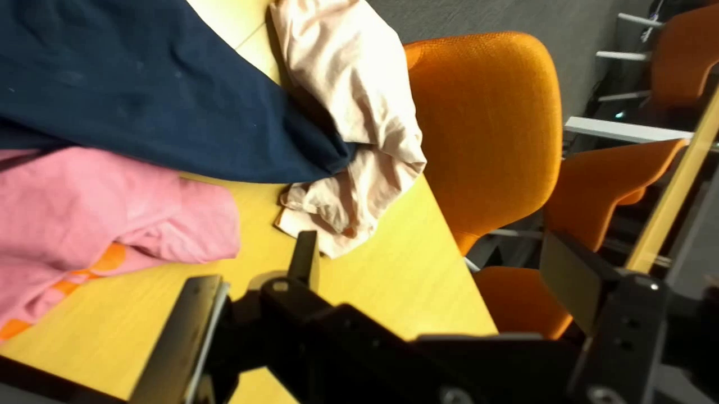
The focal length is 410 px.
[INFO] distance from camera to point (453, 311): 86.7 cm
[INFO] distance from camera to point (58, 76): 31.7 cm
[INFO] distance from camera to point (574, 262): 13.9 cm
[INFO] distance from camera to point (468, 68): 77.8 cm
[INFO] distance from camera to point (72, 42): 32.0 cm
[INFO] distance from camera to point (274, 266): 51.1 cm
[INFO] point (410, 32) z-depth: 190.0 cm
